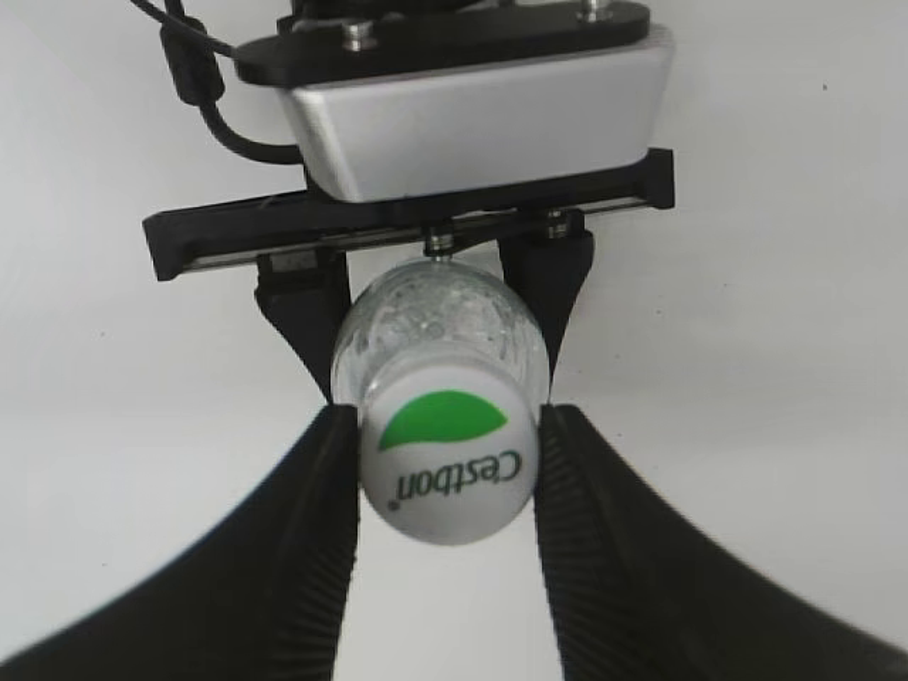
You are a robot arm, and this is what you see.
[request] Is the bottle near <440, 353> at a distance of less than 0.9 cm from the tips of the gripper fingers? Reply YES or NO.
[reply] NO.
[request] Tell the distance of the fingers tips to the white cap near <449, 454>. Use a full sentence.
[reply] The gap from the gripper tips to the white cap near <449, 454> is around 13 mm.
